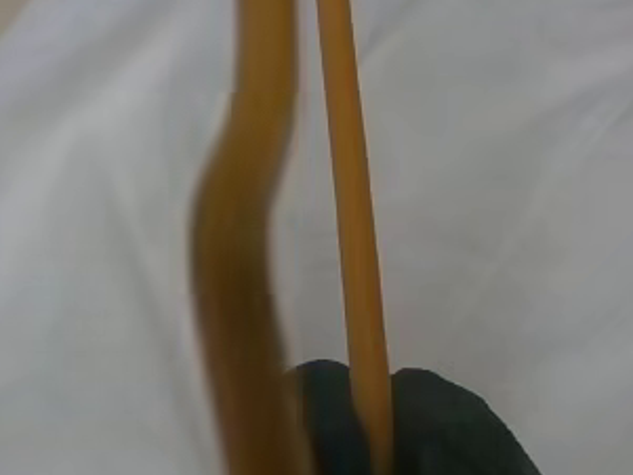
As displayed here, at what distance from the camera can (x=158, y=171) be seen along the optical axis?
22.6cm

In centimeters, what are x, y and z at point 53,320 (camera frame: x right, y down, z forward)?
(-6.8, 2.2, 21.1)

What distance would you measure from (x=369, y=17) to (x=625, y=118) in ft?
0.248

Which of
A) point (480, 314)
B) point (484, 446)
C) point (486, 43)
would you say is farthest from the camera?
point (486, 43)

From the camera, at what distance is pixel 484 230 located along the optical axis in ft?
0.662

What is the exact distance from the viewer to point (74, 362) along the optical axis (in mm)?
204

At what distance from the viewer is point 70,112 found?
242 mm

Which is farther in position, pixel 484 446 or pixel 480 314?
pixel 480 314

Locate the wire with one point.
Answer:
[345, 141]

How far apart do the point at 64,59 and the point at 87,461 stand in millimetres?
124

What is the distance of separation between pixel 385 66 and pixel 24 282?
0.372 feet

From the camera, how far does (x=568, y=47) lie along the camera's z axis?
0.223 m

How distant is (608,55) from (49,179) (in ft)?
0.504

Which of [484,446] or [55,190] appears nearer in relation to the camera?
[484,446]

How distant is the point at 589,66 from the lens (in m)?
0.220

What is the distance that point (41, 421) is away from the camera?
0.650 ft

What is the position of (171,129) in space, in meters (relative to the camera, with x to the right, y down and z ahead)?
(-0.040, -0.030, 0.232)

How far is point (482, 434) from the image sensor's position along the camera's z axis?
0.073 metres
